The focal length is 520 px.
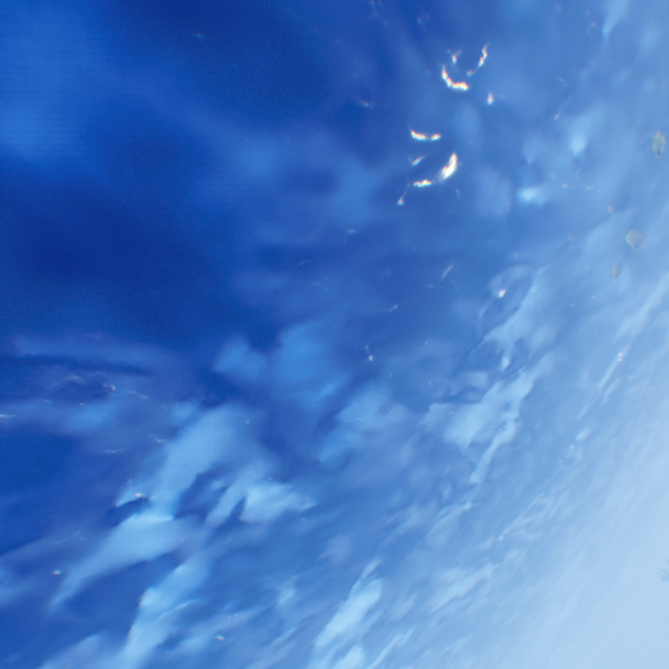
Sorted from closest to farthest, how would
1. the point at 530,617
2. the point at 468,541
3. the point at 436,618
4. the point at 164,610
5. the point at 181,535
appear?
1. the point at 181,535
2. the point at 164,610
3. the point at 468,541
4. the point at 436,618
5. the point at 530,617

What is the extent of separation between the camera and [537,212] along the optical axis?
11.2m

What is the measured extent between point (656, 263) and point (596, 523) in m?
20.5

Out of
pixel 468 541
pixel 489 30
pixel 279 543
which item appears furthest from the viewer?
pixel 468 541

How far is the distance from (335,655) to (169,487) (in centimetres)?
1063

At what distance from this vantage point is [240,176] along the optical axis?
706 centimetres

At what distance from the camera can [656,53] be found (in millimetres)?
11188

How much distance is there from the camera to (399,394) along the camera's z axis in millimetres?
11245

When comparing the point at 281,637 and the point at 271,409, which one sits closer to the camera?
the point at 271,409

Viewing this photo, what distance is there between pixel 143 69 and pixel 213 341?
3417mm

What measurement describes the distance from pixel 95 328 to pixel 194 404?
193 centimetres

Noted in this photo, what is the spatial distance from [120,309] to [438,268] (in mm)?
5737

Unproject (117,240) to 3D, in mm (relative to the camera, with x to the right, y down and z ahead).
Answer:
(-2459, -1039, 6536)

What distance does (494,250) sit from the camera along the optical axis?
10921 mm

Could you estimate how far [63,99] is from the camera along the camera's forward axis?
5698 mm

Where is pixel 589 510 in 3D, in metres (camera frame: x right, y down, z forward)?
(14.46, 9.97, 27.38)

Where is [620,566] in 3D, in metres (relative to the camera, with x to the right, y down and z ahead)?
(28.34, 22.93, 46.94)

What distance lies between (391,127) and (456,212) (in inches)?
91.0

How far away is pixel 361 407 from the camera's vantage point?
10.7 meters

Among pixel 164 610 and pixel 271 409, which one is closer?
pixel 271 409

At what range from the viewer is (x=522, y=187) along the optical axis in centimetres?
1054

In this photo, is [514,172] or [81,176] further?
[514,172]

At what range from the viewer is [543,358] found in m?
14.7
